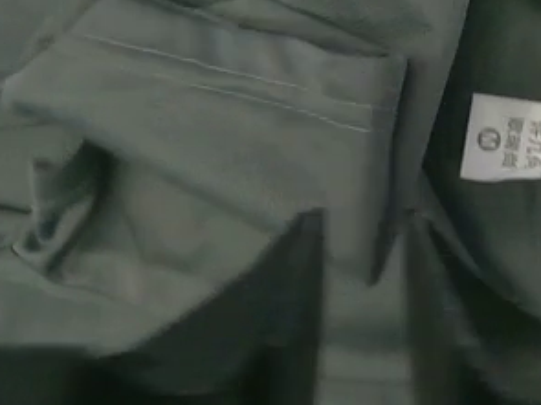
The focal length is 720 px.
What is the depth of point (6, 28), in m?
0.272
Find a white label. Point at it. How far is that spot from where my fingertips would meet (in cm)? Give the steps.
Where the fingertips would meet: at (363, 230), depth ≈ 14.9 cm
White label: at (516, 140), depth ≈ 21.4 cm
Ahead = object depth − fingertip depth = 21.4 − 14.9 = 6.5 cm
Right of the fingertips ≈ 4.5 cm
Down from the fingertips ≈ -1.9 cm
Distance = √(ahead² + right² + down²) = √(6.5² + 4.5² + (-1.9)²) = 8.1 cm
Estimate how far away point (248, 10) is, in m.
0.195
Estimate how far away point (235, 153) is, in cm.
18.9
